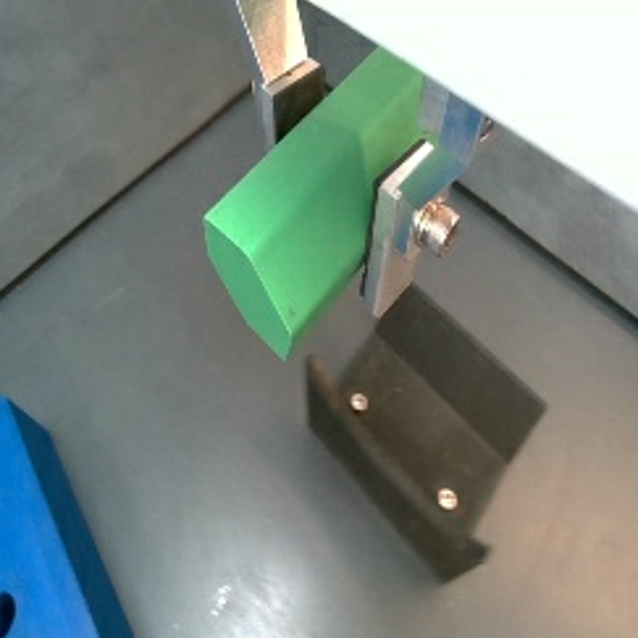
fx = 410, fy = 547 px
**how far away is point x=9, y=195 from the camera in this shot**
about 339 millimeters

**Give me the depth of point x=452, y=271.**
about 358 millimeters

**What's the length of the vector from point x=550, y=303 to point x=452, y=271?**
about 81 millimeters

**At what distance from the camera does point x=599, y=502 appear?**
about 280 millimeters

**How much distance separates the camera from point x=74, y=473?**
about 286 millimeters

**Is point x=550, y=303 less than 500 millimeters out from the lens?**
yes

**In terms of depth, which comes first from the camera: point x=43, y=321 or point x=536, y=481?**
point x=536, y=481

